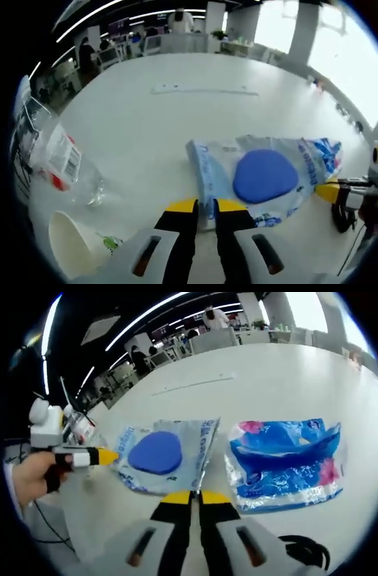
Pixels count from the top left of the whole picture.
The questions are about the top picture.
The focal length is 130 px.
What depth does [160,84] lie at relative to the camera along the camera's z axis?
313mm

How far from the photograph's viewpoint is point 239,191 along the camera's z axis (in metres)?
0.135

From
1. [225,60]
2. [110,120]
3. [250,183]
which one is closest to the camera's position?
[250,183]

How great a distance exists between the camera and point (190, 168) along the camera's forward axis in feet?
0.534

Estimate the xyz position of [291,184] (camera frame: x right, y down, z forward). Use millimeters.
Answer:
(131, 56, 140)

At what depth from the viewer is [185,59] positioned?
1.674 feet

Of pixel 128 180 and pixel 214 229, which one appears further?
pixel 128 180

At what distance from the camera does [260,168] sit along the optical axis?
0.505 feet

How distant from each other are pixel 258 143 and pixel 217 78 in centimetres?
28.8

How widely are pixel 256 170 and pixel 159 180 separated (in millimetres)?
126

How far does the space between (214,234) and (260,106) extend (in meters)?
0.288

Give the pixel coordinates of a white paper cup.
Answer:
[67, 245]

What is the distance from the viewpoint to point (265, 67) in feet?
2.008

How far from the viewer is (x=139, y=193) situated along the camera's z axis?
135 mm

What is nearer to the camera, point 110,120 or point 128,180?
point 128,180

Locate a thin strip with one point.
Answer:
(204, 90)

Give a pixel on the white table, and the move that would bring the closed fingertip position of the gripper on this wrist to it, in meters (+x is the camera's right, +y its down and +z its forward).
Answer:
(177, 124), offset (-0.040, -0.087, 0.089)

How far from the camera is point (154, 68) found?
16.64 inches

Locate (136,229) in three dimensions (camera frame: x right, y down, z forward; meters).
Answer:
(-0.074, 0.096, 0.106)

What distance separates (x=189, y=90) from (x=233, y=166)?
8.86 inches
